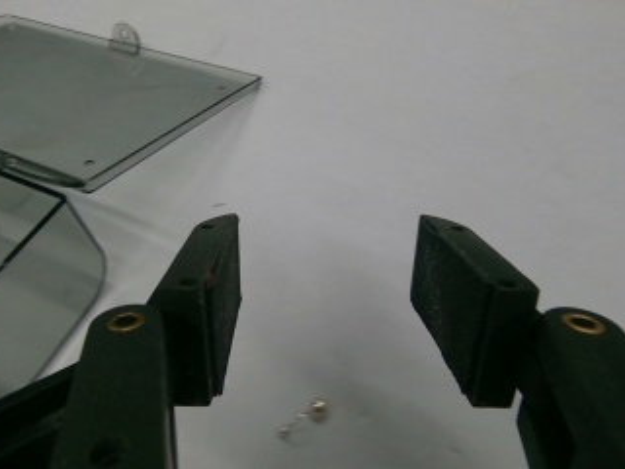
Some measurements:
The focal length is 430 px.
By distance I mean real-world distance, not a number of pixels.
Next, the distance between pixel (235, 204) and pixel (239, 213).
=> roughly 0.2 inches
Is pixel (235, 204) more than 10 inches from where the picture was taken?
=> no
Straight-line distance, pixel (549, 139) to pixel (495, 137)?
=> roughly 1.0 inches
Taking 13 inches as the threshold, is pixel (614, 178) beyond it from the camera?
=> no
what is distance of pixel (549, 139) to the camera
=> roughly 7.8 inches
What's the range from the camera to pixel (215, 169)?
=> roughly 7.4 inches
Does the gap between the lens and pixel (315, 225) exceed 16 inches?
=> no
